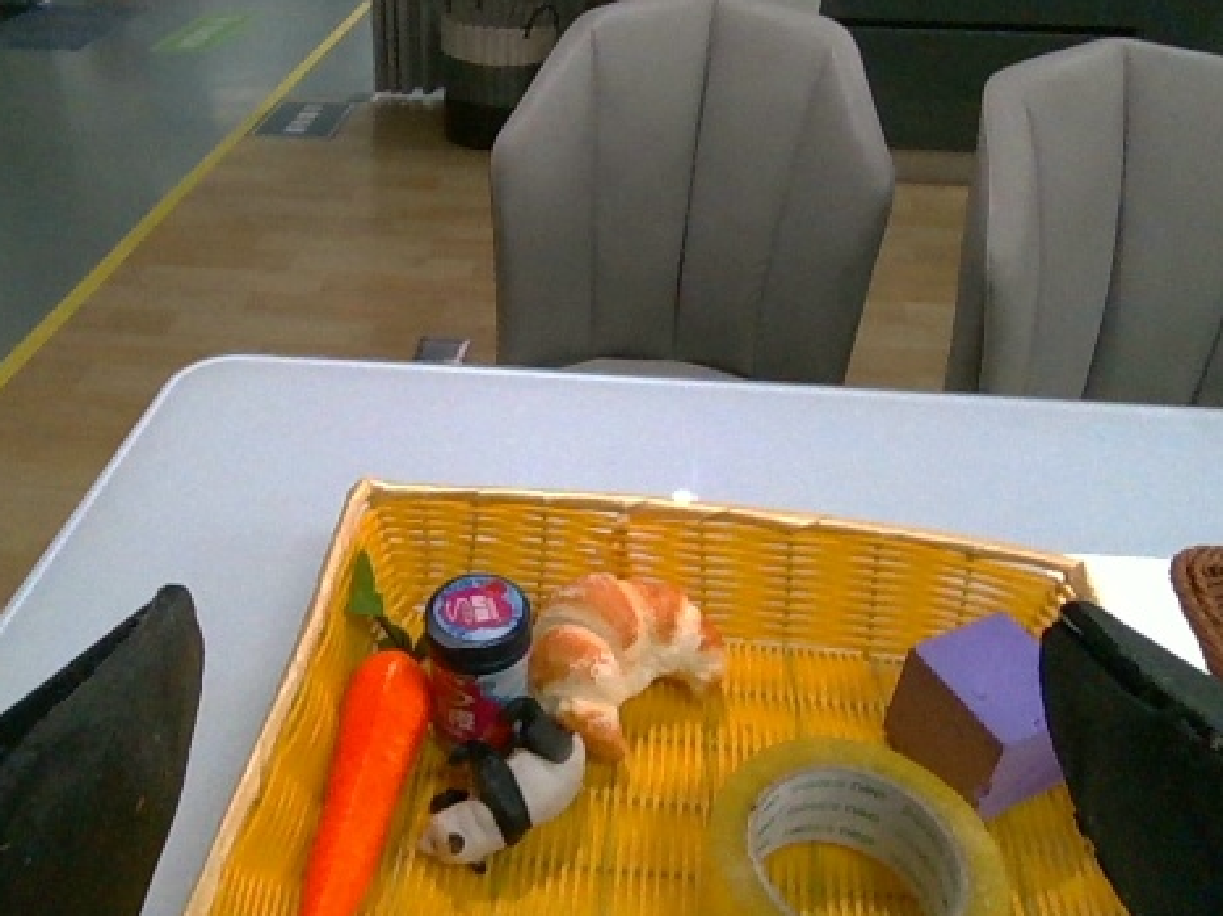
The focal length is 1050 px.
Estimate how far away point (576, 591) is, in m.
0.512
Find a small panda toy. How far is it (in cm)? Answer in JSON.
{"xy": [531, 783], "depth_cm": 44.2}
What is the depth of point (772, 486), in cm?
70.6
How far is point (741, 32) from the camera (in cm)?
104.5
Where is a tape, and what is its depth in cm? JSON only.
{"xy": [859, 796], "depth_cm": 43.7}
